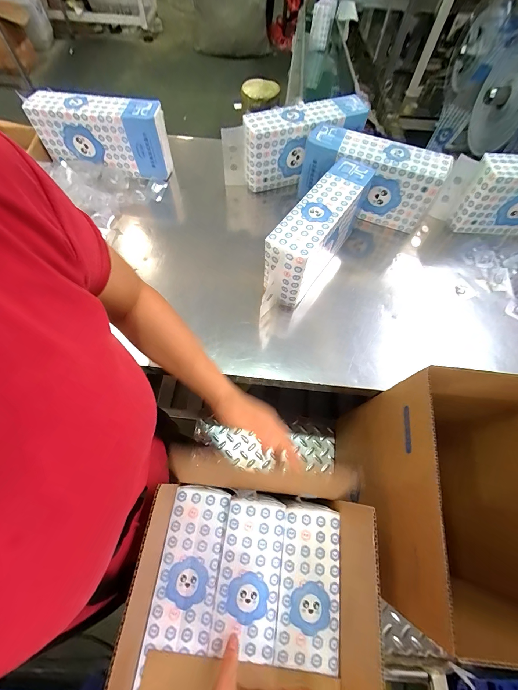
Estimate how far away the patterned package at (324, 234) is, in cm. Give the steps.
Endpoints: (367, 166), (262, 307)
Actual size ≈ 39.0 cm
Size in pixels = √((367 − 262)² + (307 − 166)²) = 176 px
Focal length ≈ 290 px
Depth = focal length × actual size ÷ size in pixels = 290 × 39.0 ÷ 176 = 64.3 cm
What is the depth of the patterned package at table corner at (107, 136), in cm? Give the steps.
Endpoints: (28, 119), (167, 132)
Actual size ≈ 36.8 cm
Size in pixels = √((167 − 28)² + (132 − 119)²) = 140 px
Depth = focal length × actual size ÷ size in pixels = 290 × 36.8 ÷ 140 = 76.2 cm
